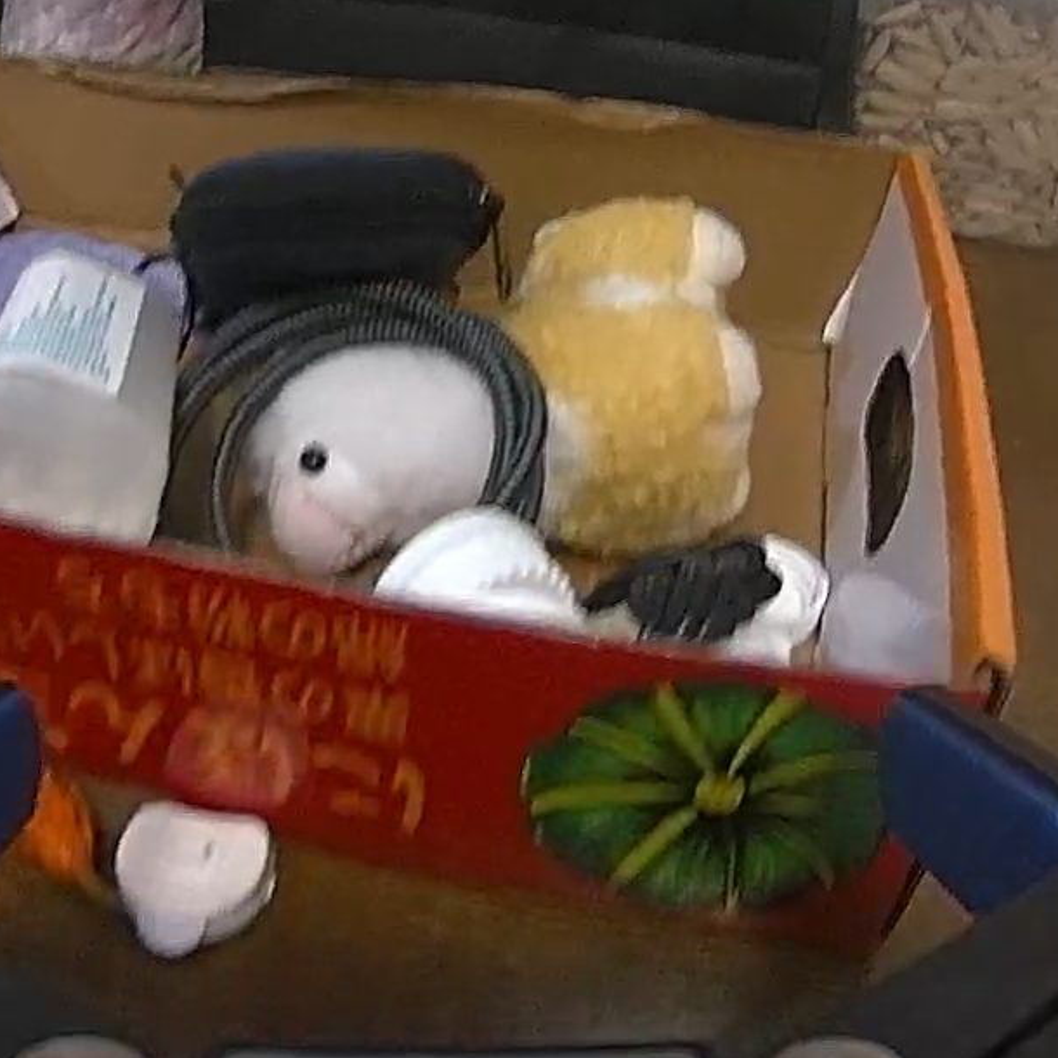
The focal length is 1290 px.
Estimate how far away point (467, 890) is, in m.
0.223
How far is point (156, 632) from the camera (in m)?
0.203
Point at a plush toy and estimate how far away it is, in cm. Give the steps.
Pixel: (620, 321)
Endpoints: (544, 387), (756, 362)
Apparent size = √((756 - 544)² + (387 - 362)²) = 213 px
Actual size ≈ 4.9 cm
Depth = focal length · actual size / apparent size = 1290 · 4.9 / 213 = 29.7 cm
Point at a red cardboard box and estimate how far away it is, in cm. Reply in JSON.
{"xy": [446, 744], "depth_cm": 20.1}
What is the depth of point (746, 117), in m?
0.478
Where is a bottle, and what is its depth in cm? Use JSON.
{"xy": [61, 432], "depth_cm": 23.4}
